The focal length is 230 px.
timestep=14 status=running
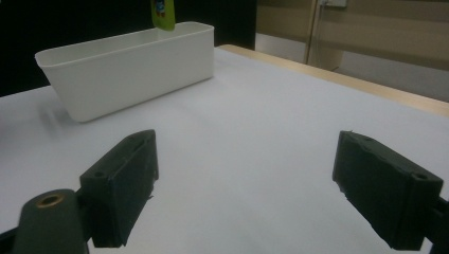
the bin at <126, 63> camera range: 0.345m
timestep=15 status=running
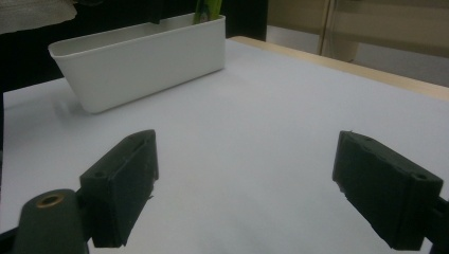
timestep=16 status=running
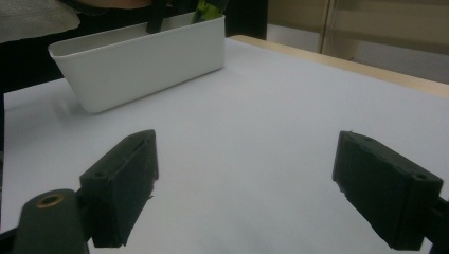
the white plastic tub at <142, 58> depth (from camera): 0.350m
